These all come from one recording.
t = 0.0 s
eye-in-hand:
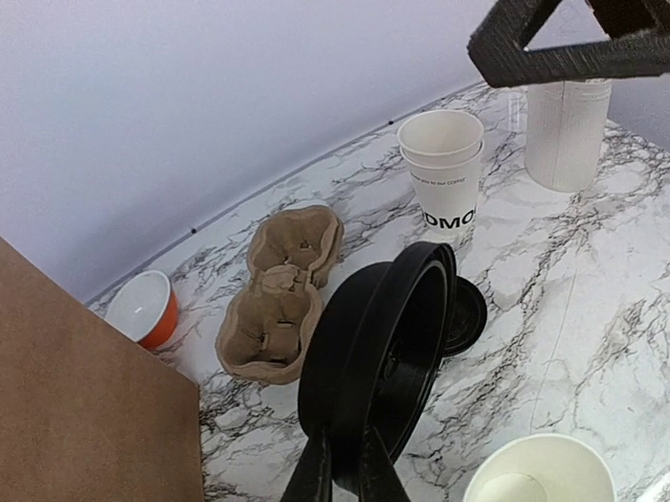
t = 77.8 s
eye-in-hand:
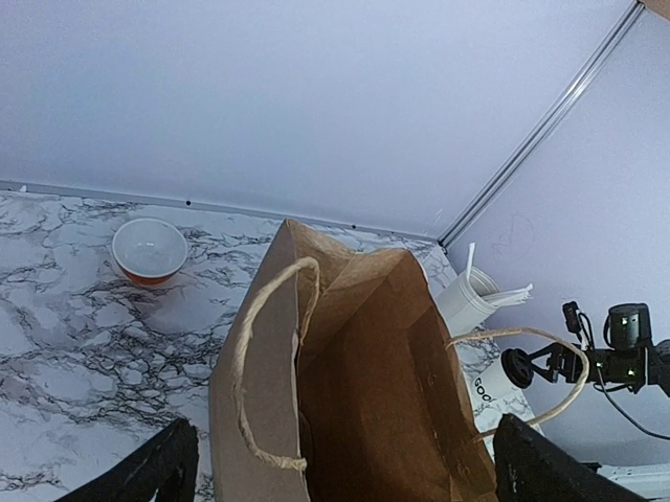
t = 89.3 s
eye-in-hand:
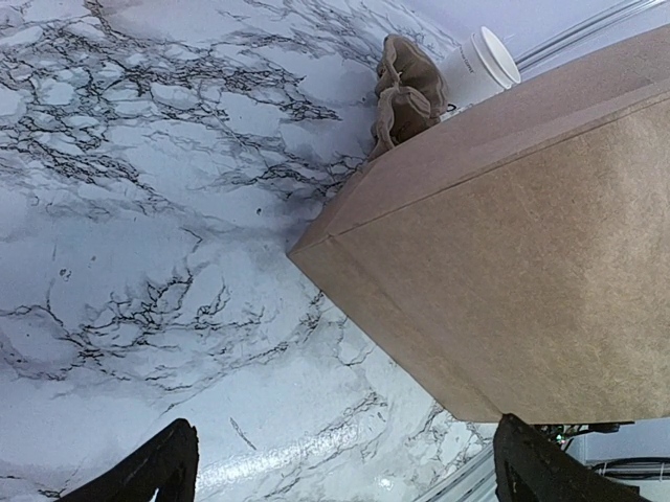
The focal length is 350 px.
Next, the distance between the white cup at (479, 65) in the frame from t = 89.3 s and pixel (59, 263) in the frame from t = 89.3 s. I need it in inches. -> 18.3
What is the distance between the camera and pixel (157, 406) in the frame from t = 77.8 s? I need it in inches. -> 15.0
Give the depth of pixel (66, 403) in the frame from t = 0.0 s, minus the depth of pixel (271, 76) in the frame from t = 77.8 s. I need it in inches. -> -14.0
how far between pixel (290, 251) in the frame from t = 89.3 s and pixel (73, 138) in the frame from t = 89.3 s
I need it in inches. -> 7.1
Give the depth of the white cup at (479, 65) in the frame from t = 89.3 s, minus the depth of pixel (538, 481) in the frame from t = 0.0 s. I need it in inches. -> 6.4
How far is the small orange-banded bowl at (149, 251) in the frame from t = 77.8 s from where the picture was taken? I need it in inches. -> 19.7
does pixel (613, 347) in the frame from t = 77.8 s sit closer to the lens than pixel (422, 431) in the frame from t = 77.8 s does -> No.
